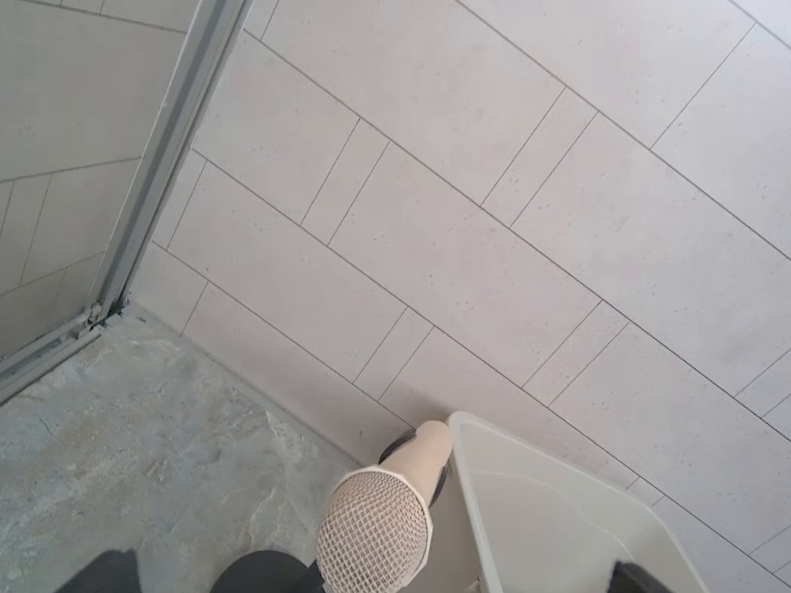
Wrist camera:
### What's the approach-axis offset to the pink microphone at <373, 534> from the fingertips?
7.2 centimetres

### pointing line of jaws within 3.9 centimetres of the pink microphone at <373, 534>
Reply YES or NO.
NO

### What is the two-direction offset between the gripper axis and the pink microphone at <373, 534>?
left 0.2 centimetres, down 8.4 centimetres

